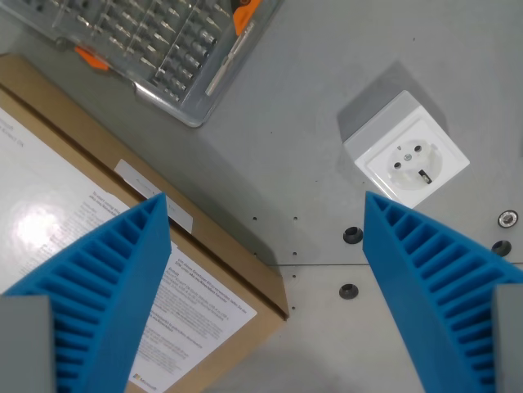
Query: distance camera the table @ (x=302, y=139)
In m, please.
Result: ~0.406 meters.
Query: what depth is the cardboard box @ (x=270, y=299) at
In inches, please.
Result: ~16.0 inches.
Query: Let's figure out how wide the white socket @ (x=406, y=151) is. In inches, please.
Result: ~2.4 inches.
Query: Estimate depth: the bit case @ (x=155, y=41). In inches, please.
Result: ~14.0 inches.
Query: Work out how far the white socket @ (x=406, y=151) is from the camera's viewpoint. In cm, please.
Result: ~37.1 centimeters.
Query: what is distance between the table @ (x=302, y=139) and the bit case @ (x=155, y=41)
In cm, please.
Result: ~13.6 centimeters.
